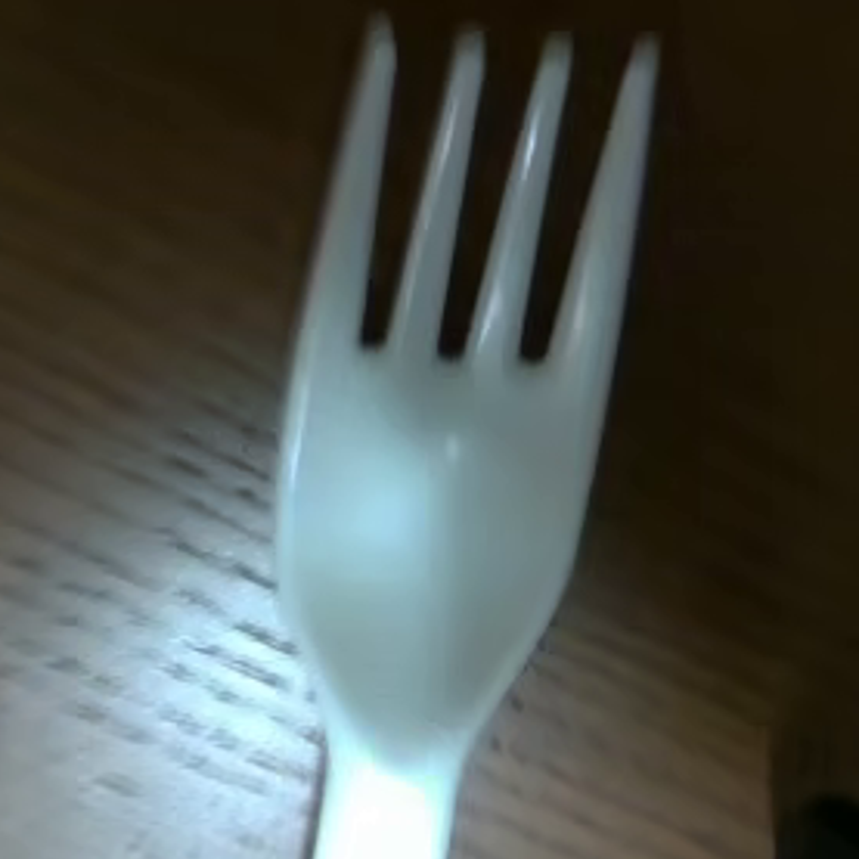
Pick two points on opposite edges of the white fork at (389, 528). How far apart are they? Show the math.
True size ~ 2.7 cm
Edges: (278, 509), (571, 561)
Size in pixels = sqrt((571 - 278)**2 + (561 - 509)**2) = 298 px
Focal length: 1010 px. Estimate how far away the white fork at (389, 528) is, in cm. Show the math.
Distance = focal length * true size / size in pixels = 1010 * 2.7 / 298 = 9.2 cm
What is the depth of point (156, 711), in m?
0.103
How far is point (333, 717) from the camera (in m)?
0.099
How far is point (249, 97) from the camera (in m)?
0.078
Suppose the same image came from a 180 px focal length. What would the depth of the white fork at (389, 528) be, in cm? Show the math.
Distance = focal length * true size / size in pixels = 180 * 2.7 / 298 = 1.6 cm
